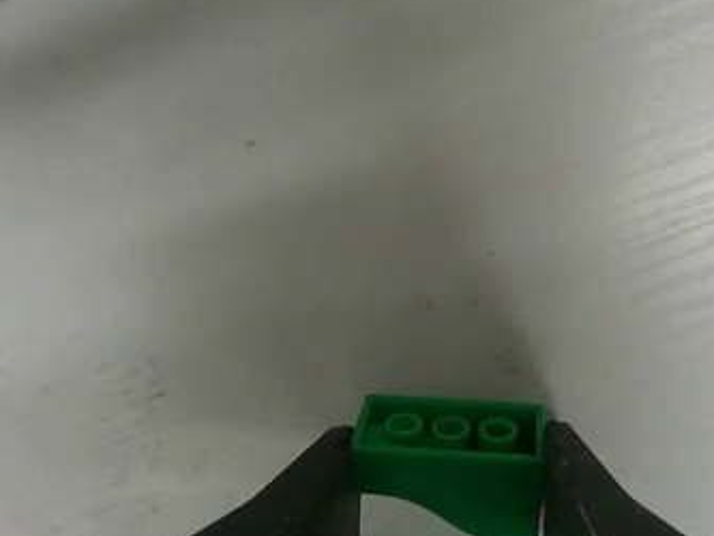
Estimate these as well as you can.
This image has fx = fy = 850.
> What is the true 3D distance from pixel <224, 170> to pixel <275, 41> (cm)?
2.2cm
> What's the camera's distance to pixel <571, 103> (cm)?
12.3cm
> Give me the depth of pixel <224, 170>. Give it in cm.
13.7cm
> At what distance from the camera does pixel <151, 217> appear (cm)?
14.2cm
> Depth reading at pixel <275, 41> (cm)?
12.7cm
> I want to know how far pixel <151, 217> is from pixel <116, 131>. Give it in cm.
1.4cm
